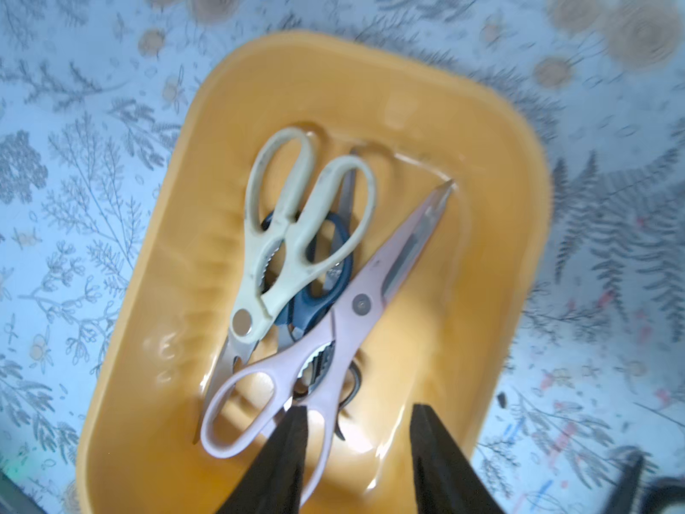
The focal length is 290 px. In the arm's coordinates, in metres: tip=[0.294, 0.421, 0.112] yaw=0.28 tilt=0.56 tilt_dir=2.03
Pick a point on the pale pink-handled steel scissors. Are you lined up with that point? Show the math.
Pale pink-handled steel scissors: pixel (352, 321)
Going straight down, the gripper lands at: (375, 356)
Gap right in the picture ≈ -0.012 m
Gap up in the picture ≈ 0.022 m
Picture right, in the arm's axes = (cos(yaw), sin(yaw)) = (cos(0.28), sin(0.28)) = (0.961, 0.276)
Picture up, in the arm's axes = (-sin(yaw), cos(yaw)) = (-0.276, 0.961)
Move = gap right × picture right + gap up × picture up = -0.012 × (0.961, 0.276) + 0.022 × (-0.276, 0.961) = (-0.018, 0.018) m
Goal = tip + move = (0.294, 0.421) + (-0.018, 0.018) = (0.276, 0.439) m
Distance to move = √((-0.018)² + 0.018²) = 0.025 m
Lined up (within 0.02 m)? 0.025 ≥ 0.02, so no
